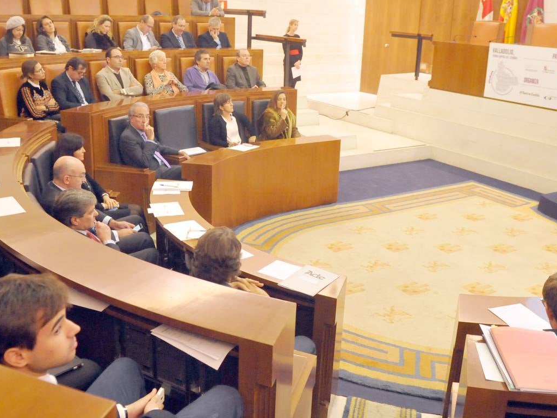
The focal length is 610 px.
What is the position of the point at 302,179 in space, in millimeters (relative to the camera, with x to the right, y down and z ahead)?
(222, -274, 5654)

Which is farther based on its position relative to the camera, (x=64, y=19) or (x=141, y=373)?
(x=64, y=19)

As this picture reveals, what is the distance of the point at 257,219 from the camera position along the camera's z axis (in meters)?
5.40

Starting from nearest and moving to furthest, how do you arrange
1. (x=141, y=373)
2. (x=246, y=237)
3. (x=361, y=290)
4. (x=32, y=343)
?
(x=32, y=343) < (x=141, y=373) < (x=361, y=290) < (x=246, y=237)

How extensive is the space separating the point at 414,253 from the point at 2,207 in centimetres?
322

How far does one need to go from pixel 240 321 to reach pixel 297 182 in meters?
4.05

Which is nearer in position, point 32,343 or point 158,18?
point 32,343

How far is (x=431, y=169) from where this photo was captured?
7416 millimetres

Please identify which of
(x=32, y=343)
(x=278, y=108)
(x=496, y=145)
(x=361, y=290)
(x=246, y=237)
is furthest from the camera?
(x=496, y=145)

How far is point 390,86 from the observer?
9.04 m

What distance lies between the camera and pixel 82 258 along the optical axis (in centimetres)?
199

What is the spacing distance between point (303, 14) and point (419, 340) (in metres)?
8.38

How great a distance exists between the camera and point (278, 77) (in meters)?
10.6

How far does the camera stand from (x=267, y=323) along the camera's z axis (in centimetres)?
162

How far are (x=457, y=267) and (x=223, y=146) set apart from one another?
2.34 metres

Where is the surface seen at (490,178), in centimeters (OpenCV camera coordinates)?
(245, -35, 718)

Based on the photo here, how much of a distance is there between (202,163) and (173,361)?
298 centimetres

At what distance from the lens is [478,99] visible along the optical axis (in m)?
7.50

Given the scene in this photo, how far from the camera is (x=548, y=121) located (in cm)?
677

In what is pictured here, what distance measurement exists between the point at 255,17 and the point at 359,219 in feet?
19.4

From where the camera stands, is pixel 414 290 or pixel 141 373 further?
pixel 414 290

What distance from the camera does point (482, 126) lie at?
745 centimetres

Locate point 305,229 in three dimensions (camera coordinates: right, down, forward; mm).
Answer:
(228, 180, 5221)
